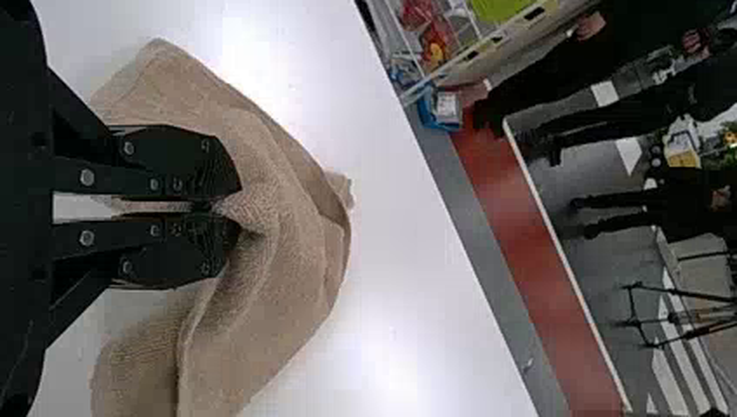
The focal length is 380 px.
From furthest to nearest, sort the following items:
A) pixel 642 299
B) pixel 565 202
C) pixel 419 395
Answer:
pixel 642 299 → pixel 565 202 → pixel 419 395

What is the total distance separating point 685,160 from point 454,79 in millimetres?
7755

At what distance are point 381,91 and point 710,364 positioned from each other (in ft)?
22.477

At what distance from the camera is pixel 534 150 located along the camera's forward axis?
3249 millimetres

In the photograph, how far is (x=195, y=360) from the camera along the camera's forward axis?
0.870 ft

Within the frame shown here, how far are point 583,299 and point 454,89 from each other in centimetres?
195.3

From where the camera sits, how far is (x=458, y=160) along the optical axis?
232.7cm

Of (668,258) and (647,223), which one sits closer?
(647,223)

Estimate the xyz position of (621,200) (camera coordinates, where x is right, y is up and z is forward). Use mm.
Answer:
(2212, 55, 3269)

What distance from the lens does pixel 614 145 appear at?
5.389 metres

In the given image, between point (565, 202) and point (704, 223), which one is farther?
point (565, 202)

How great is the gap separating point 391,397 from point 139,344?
0.270m

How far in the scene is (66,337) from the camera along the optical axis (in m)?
0.253

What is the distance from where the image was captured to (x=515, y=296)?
2.309 meters

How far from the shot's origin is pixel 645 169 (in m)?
6.427

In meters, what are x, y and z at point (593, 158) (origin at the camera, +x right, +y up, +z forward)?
(2.667, 0.570, 4.434)

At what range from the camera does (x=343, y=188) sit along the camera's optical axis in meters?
0.443

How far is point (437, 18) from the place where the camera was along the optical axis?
1.577m

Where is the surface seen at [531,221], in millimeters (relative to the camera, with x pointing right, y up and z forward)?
(1197, -108, 2770)

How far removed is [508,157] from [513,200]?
1.219 ft

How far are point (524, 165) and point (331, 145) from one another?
2.846 m

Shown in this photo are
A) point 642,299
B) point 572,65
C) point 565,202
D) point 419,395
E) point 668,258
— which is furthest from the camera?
point 668,258
